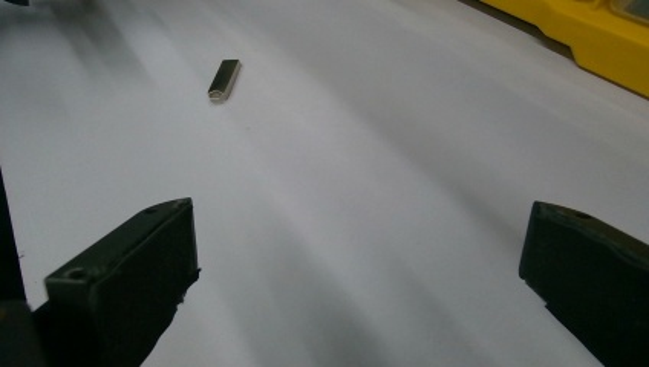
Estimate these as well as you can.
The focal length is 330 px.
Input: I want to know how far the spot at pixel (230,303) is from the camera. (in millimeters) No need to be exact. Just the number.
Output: 139
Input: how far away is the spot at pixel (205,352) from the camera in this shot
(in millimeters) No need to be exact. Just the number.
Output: 130
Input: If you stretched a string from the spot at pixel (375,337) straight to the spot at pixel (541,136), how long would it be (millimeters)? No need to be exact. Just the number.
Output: 129
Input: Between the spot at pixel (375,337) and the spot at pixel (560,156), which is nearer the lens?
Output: spot at pixel (375,337)
